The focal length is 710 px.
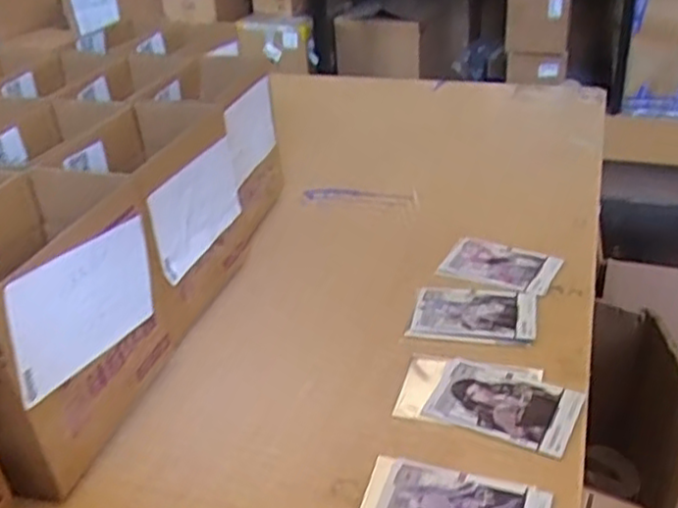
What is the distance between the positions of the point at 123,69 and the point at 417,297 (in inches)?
17.27

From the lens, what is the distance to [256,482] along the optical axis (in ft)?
1.513

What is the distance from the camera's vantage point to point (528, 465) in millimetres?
450

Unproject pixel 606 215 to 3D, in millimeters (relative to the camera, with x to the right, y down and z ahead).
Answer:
(592, -86, 1547)

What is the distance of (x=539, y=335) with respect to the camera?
1.831 ft

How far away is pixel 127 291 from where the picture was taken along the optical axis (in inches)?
19.30

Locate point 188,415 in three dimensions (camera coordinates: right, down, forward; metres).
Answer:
(-0.106, 0.115, 0.512)

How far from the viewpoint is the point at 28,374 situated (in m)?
0.405

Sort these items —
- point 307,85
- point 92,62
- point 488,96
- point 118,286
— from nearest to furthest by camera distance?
1. point 118,286
2. point 92,62
3. point 488,96
4. point 307,85

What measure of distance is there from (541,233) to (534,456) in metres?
0.991

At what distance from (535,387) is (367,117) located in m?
0.906

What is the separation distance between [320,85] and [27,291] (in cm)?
97.7

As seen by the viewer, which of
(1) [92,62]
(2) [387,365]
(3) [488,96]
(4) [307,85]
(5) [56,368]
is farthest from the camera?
(4) [307,85]

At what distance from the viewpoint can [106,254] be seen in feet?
1.510

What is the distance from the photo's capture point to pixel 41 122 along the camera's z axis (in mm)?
682

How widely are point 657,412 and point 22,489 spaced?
0.723m

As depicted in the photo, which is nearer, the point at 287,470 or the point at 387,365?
the point at 287,470

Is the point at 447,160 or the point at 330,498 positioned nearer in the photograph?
the point at 330,498

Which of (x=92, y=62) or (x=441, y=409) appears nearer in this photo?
(x=441, y=409)

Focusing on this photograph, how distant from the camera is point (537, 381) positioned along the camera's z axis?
507mm

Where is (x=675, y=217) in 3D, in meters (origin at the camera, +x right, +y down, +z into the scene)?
(0.726, -0.079, 1.503)

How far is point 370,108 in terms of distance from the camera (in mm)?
1303

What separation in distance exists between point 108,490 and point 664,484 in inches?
27.13
